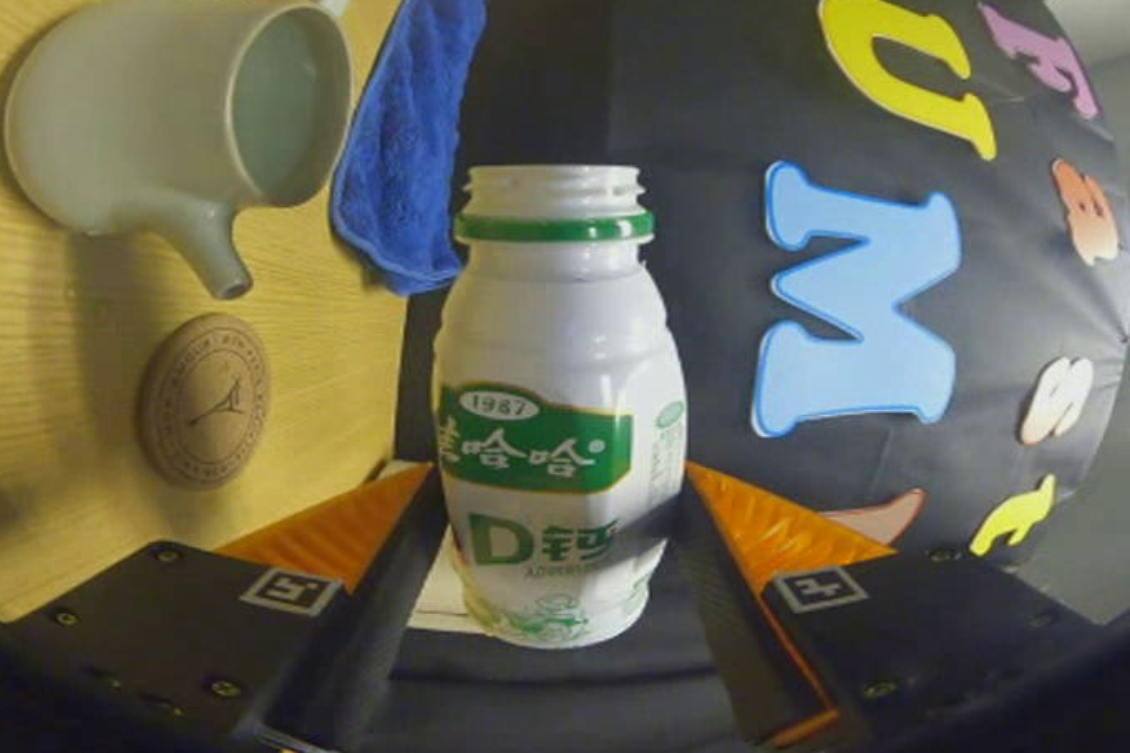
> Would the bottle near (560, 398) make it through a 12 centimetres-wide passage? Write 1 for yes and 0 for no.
1
